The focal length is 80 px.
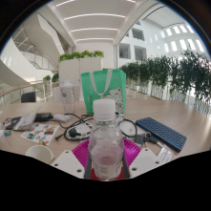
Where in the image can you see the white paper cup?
(39, 153)

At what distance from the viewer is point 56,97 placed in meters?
0.865

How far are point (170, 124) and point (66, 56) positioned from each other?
3.127 metres

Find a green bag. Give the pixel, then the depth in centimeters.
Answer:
[102, 87], 43.9 centimeters

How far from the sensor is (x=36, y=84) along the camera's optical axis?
3.104m

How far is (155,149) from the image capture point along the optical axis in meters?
0.211

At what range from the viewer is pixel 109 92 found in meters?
0.441

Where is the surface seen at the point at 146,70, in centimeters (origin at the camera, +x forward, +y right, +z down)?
(262.7, 152.0, -131.4)

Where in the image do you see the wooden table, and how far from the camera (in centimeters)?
(176, 112), 50.2 centimeters

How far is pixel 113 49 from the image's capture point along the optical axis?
622.2 cm

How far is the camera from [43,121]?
37.7 centimetres

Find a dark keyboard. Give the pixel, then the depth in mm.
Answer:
(160, 132), 278 mm

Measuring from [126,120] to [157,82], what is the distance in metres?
2.563

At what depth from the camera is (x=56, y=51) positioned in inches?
166.77

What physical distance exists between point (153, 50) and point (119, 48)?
2947 mm

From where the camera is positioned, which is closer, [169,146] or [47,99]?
[169,146]

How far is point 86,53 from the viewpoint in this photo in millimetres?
2391

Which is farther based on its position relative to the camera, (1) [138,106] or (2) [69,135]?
(1) [138,106]

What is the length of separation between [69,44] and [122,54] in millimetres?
5015

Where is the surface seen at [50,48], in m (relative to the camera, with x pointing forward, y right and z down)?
(3.369, -3.576, -3.674)

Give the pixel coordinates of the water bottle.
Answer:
(105,140)

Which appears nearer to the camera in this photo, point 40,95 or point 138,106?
point 138,106
